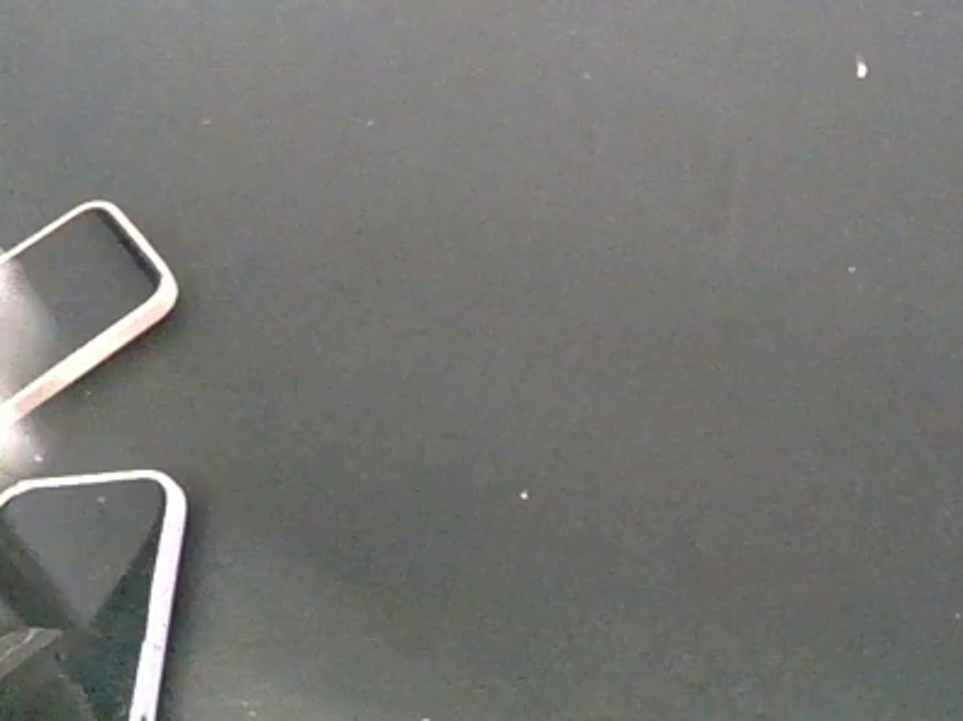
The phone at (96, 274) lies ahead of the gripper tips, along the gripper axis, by 311 mm.
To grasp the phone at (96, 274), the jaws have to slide left.
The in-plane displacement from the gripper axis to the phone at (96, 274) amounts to 187 mm left and 82 mm down.
